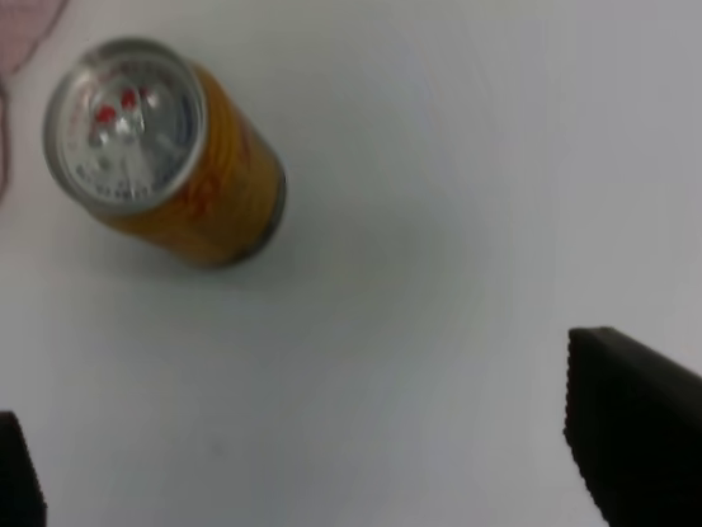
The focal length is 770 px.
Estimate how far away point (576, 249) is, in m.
0.297
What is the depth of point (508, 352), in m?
0.297
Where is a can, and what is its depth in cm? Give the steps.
Pixel: (150, 145)
Opposite edges: (124, 231), (212, 76)
Apparent size = √((212 - 124)² + (231 - 76)²) = 178 px
Actual size ≈ 5.7 cm
Distance from the camera = focal length × actual size / apparent size = 770 × 5.7 / 178 = 24.7 cm
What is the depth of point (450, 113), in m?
0.318
